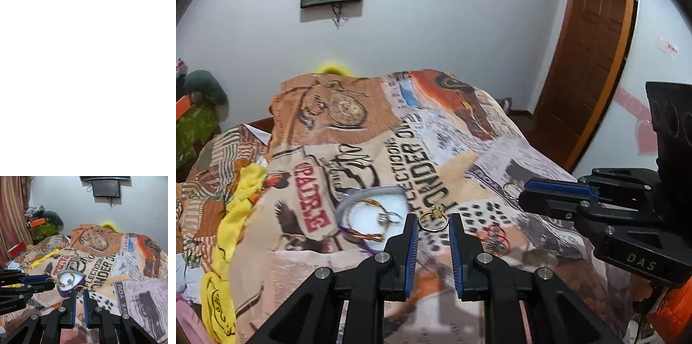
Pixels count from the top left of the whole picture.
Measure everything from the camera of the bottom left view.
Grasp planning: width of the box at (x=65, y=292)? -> Best guess: 99 millimetres.
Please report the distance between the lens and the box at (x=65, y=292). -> The box at (x=65, y=292) sits about 265 millimetres away.
